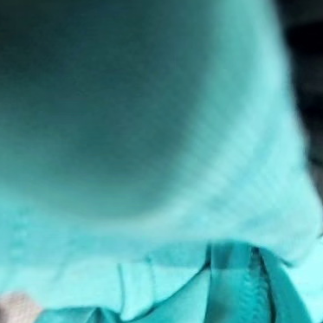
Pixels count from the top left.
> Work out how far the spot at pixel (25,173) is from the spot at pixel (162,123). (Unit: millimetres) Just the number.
43
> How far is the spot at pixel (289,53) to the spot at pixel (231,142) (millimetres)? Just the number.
36
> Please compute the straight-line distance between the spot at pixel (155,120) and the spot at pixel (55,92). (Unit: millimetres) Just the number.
30
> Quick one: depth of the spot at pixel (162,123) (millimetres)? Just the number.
91
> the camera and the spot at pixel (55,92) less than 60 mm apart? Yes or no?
no
